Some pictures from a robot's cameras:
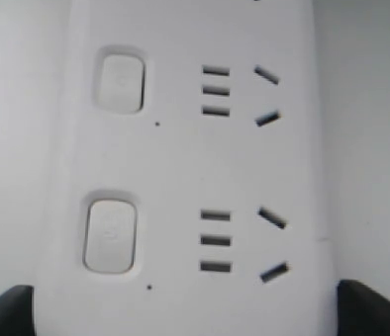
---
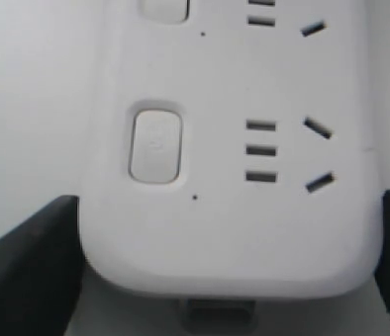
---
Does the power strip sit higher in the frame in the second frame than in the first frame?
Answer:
yes
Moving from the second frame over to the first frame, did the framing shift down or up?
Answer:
up
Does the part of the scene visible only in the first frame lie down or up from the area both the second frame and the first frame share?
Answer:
up
